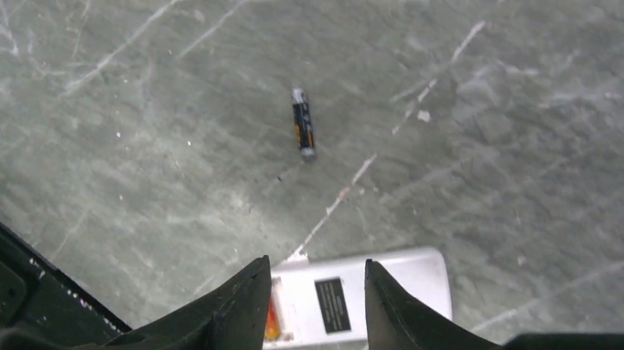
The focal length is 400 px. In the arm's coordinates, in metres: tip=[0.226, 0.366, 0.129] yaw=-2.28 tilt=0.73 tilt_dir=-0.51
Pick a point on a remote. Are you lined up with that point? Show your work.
Remote: pixel (423, 279)
Where the gripper would land if it went straight down: (354, 218)
Offset right in the image ~ 0.046 m
Offset up in the image ~ -0.035 m
Image right, in the arm's axes = (cos(yaw), sin(yaw)) = (cos(-2.28), sin(-2.28)) = (-0.651, -0.759)
Image up, in the arm's axes = (-sin(yaw), cos(yaw)) = (0.759, -0.651)
Move = offset right * image right + offset up * image up = 0.046 * (-0.651, -0.759) + (-0.035) * (0.759, -0.651) = (-0.057, -0.012) m
New position = tip + move = (0.226, 0.366) + (-0.057, -0.012) = (0.169, 0.354) m
Distance to move = sqrt((-0.057)**2 + (-0.012)**2) = 0.058 m
Lined up (within 0.02 m)? 0.058 >= 0.02, so no
